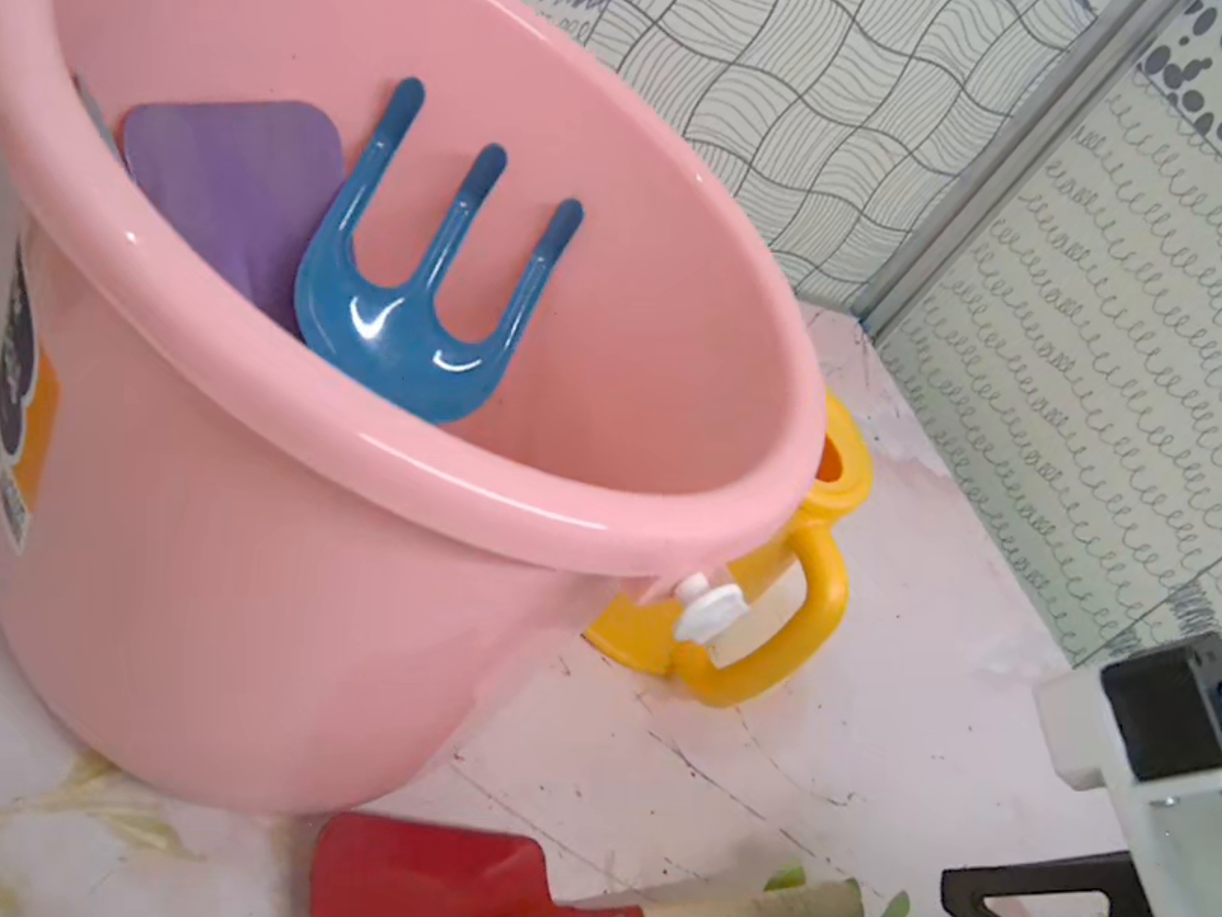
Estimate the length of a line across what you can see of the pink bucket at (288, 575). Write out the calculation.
Actual size ≈ 20.4 cm
Edges: (4, 339), (799, 313)
Apparent size = √((799 - 4)² + (339 - 313)²) = 795 px
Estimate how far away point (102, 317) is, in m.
0.195
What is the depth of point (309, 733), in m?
0.268
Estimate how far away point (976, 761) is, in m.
0.573
